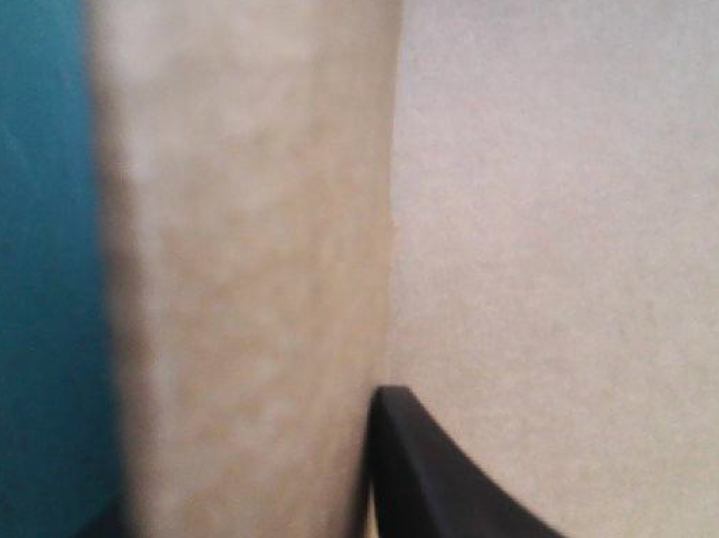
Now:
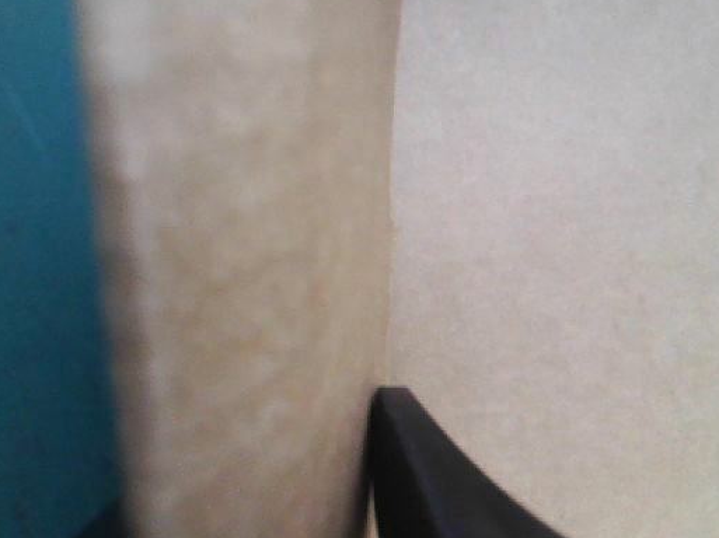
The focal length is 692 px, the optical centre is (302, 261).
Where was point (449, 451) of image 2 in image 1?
on the gripper
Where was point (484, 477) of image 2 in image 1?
on the gripper
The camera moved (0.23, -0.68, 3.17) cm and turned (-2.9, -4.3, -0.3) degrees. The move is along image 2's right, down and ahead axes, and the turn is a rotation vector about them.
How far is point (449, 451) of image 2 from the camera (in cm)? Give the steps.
Match in image 1: it moves with the camera, so can't triangulate
Depth ~ 9.4 cm
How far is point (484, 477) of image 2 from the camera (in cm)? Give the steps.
Match in image 1: it moves with the camera, so can't triangulate
Depth ~ 8.8 cm
